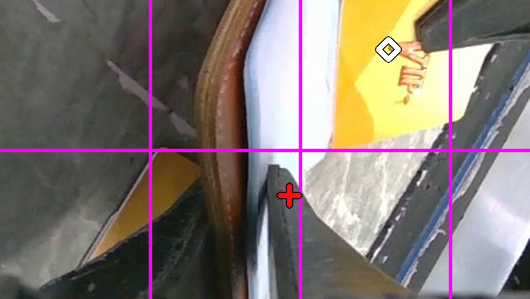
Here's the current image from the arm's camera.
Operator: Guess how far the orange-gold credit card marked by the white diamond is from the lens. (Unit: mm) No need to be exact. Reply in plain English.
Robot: 182 mm.
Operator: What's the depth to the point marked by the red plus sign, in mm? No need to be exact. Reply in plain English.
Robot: Looks like 120 mm.
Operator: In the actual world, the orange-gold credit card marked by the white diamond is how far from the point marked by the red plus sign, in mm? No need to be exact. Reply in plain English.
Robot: ~80 mm
